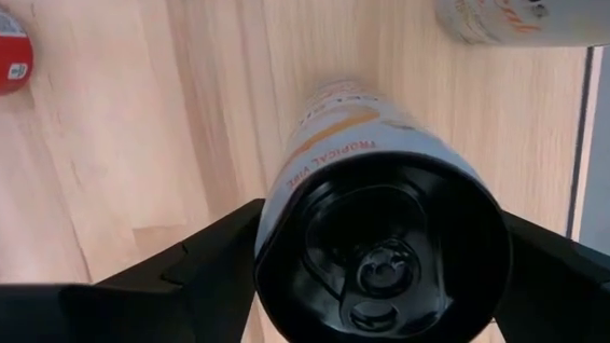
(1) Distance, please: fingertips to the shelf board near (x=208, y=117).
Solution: 0.192 m
